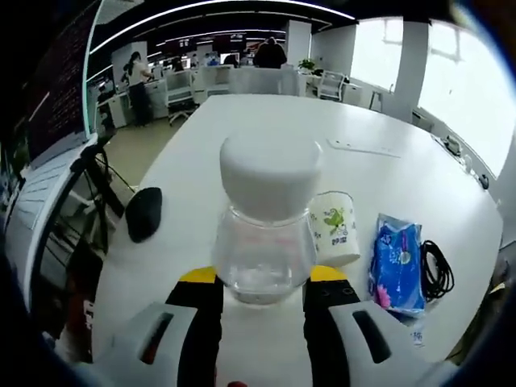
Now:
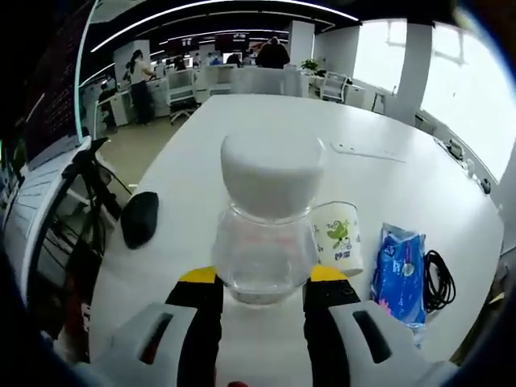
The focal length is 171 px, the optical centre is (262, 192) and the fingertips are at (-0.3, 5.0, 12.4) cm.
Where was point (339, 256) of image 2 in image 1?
[336, 242]
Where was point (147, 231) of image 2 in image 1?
[151, 225]
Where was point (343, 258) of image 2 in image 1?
[340, 243]
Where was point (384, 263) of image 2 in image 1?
[380, 251]
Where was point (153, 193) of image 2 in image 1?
[157, 188]
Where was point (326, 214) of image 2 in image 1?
[323, 203]
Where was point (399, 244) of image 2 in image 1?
[395, 234]
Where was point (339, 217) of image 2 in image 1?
[335, 205]
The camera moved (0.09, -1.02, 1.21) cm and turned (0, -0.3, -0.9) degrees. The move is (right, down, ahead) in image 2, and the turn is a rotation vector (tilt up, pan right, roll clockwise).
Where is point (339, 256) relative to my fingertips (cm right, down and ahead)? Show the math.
Match in image 1: (336, 242)
Lens distortion: too large to triangulate
Depth by eye ≈ 14.5 cm
Right of the camera ≈ 7.4 cm
Down from the camera ≈ 6.2 cm
From the fingertips = (right, down, depth) - fingertips = (7.4, 6.2, 14.5) - (-0.3, 5.0, 12.4) = (7.7, 1.2, 2.1) cm
Between the fingers? no
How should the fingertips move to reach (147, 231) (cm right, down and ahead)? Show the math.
Match in image 1: (151, 225)
Lens distortion: too large to triangulate
Depth by eye ≈ 19.4 cm
Right of the camera ≈ -16.0 cm
Down from the camera ≈ 5.5 cm
From the fingertips = (right, down, depth) - fingertips = (-16.0, 5.5, 19.4) - (-0.3, 5.0, 12.4) = (-15.7, 0.5, 7.0) cm
Between the fingers? no
